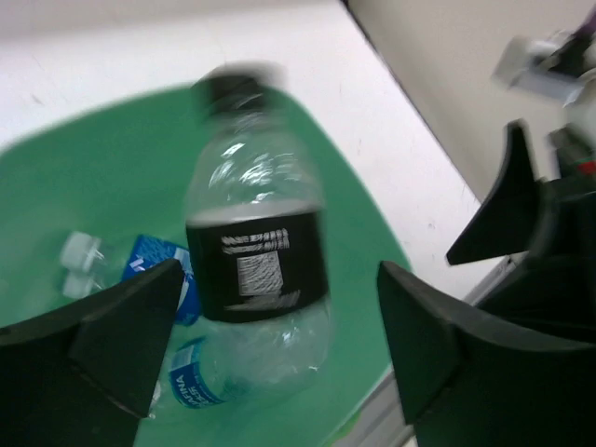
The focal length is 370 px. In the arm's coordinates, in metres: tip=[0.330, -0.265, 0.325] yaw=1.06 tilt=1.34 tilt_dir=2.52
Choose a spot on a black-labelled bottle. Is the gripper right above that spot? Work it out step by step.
Black-labelled bottle: at (256, 237)
Spot straight below the gripper: (277, 268)
Offset right in the picture ≈ -0.012 m
Offset up in the picture ≈ 0.009 m
Picture right, in the arm's axes = (cos(yaw), sin(yaw)) = (cos(1.06), sin(1.06)) = (0.489, 0.872)
Picture up, in the arm's axes = (-sin(yaw), cos(yaw)) = (-0.872, 0.489)
Move = offset right * picture right + offset up * picture up = -0.012 * (0.489, 0.872) + 0.009 * (-0.872, 0.489) = (-0.014, -0.006) m
New position = tip + move = (0.330, -0.265) + (-0.014, -0.006) = (0.316, -0.271) m
Length of the move = sqrt((-0.014)^2 + (-0.006)^2) = 0.015 m
Lined up (within 0.02 m)? 0.015 < 0.02, so yes
